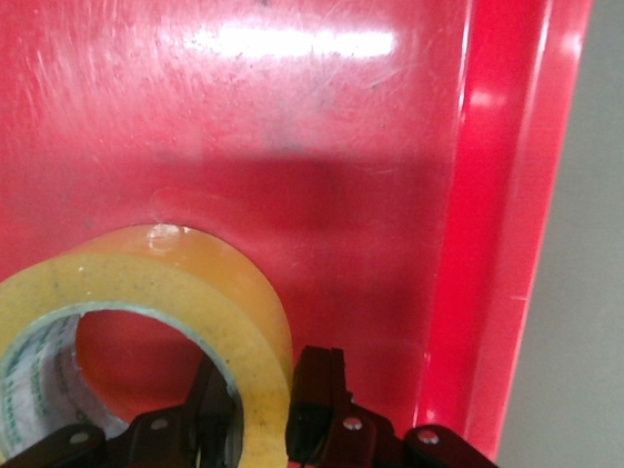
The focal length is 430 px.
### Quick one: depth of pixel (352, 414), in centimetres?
About 10.8 cm

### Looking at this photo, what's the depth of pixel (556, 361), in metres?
About 0.188 m

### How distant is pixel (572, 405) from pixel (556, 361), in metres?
About 0.024 m

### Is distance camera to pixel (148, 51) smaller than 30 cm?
Yes

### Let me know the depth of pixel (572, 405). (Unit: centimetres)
About 19.4 cm

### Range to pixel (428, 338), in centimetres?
About 18.2 cm

